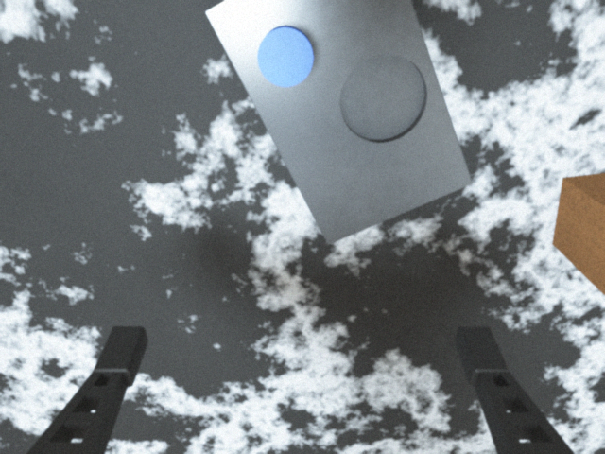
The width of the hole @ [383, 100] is 4 cm.
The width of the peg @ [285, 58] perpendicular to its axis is 2 cm.
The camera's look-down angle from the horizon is 63 deg.
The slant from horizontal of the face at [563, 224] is 90 deg.
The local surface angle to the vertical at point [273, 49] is 90 deg.
